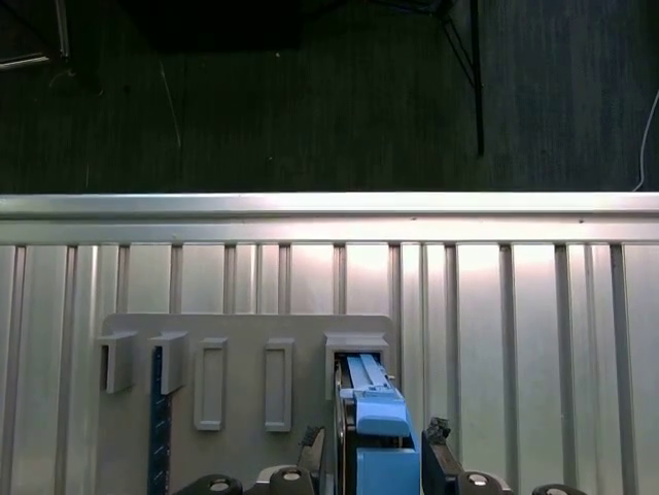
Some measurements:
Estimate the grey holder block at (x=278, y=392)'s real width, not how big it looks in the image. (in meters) 0.018 meters.
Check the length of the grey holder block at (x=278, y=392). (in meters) 0.061 meters.
